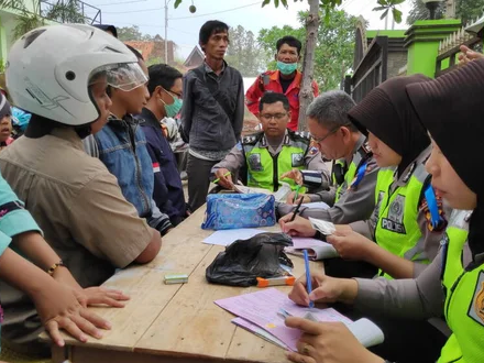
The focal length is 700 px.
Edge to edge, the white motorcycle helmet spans 0.2 m.
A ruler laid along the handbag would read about 0.2 m.
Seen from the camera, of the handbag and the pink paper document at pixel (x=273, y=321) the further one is the handbag.
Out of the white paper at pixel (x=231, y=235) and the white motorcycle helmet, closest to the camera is the white motorcycle helmet.
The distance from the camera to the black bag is 1.6 m.
